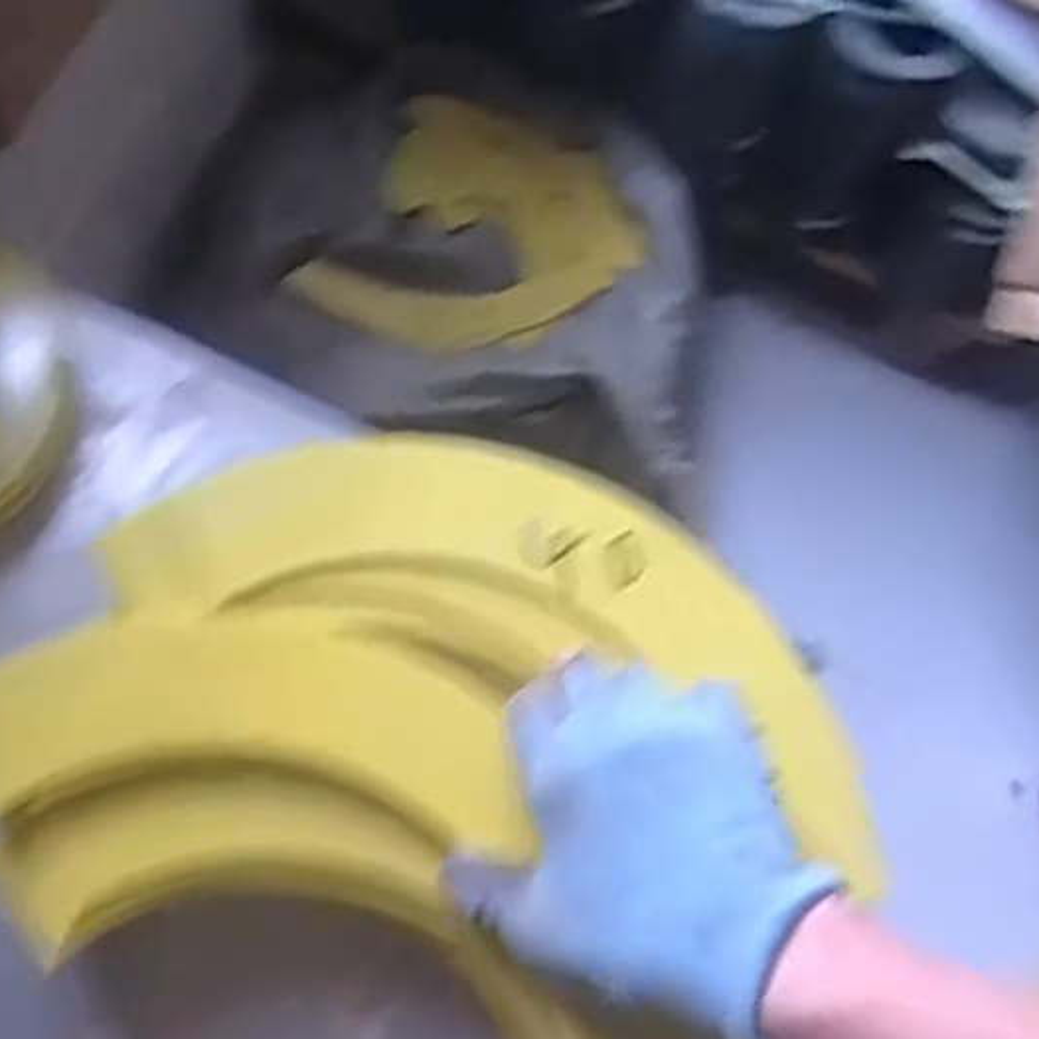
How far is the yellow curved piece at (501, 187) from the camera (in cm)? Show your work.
Edge pixels: (552, 132), (400, 343)
Physical span: about 27.4 cm
Span in pixels = sqrt((552 - 400)^2 + (343 - 132)^2) = 260 px
Focal length: about 1240 px
Depth = focal length * physical span / span in pixels = 1240 * 27.4 / 260 = 130.7 cm
